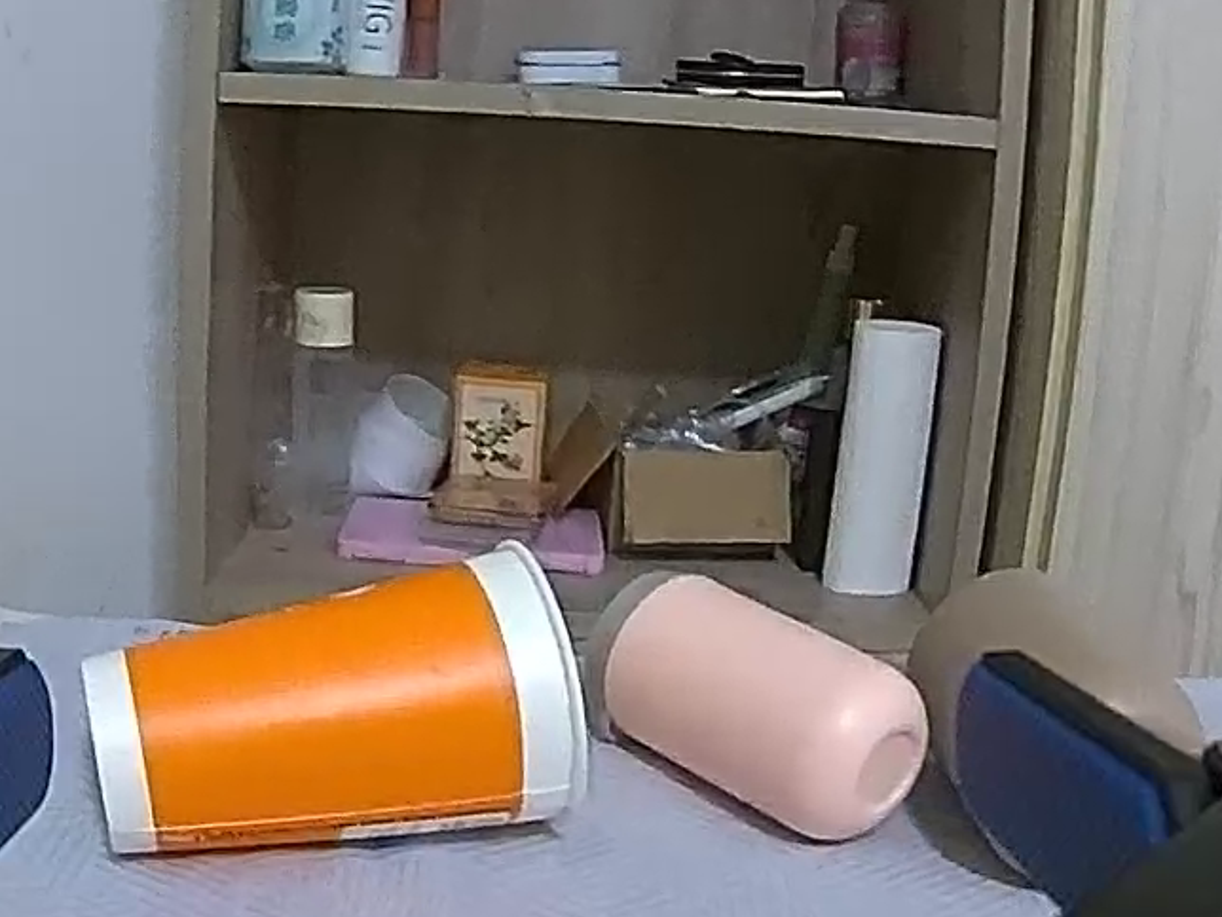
The orange paper cup @ (401, 707) — how wide is it in reality in inches? Roughly is fine. about 3 inches
The pink cup @ (729, 690) and the orange paper cup @ (401, 707): distance in inches? Roughly is fine. about 5 inches
Depth reading at the pink cup @ (729, 690) in inches? Roughly is fine. about 17 inches
longest dimension the orange paper cup @ (401, 707)
Measure in inches. Roughly is fine. about 5 inches
